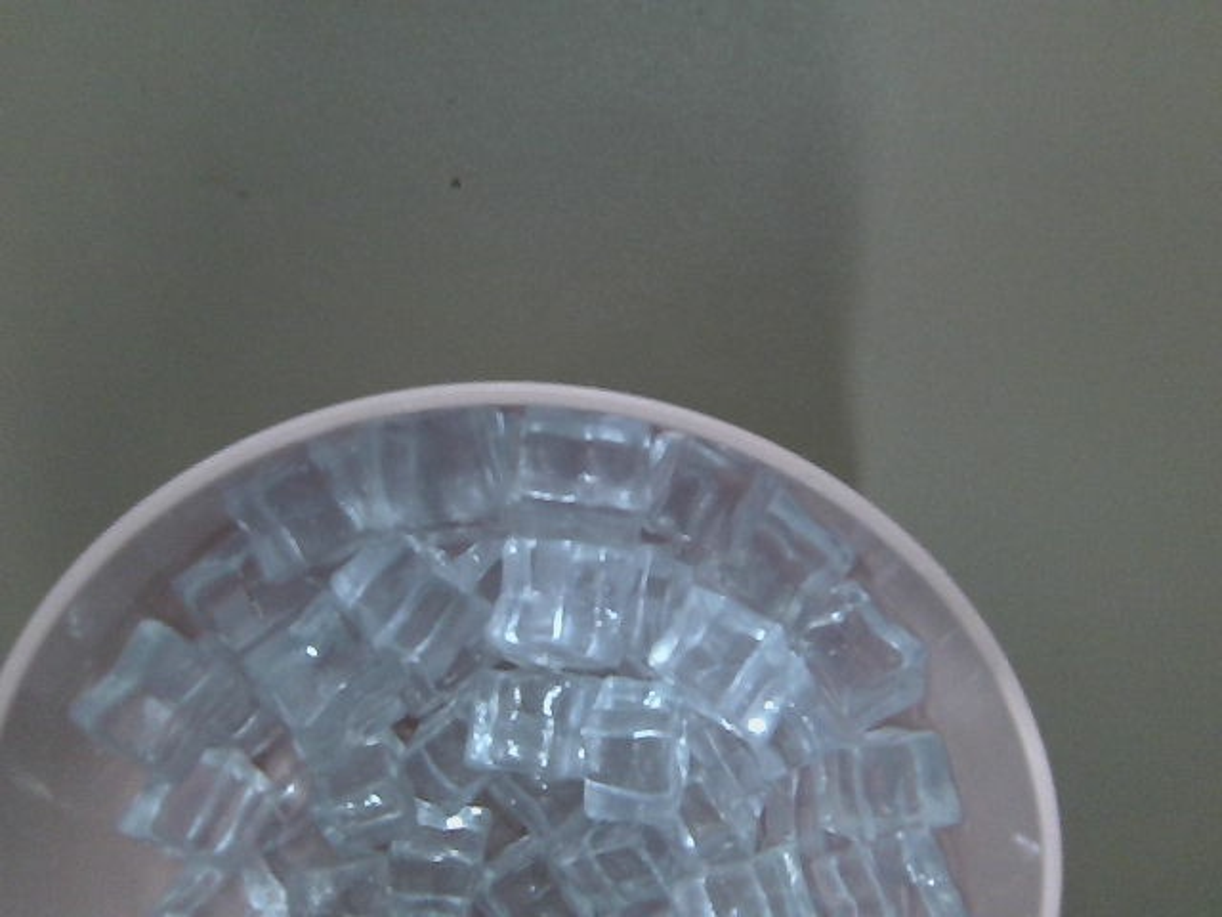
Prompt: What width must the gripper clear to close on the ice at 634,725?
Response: Around 23 mm, I'd say.

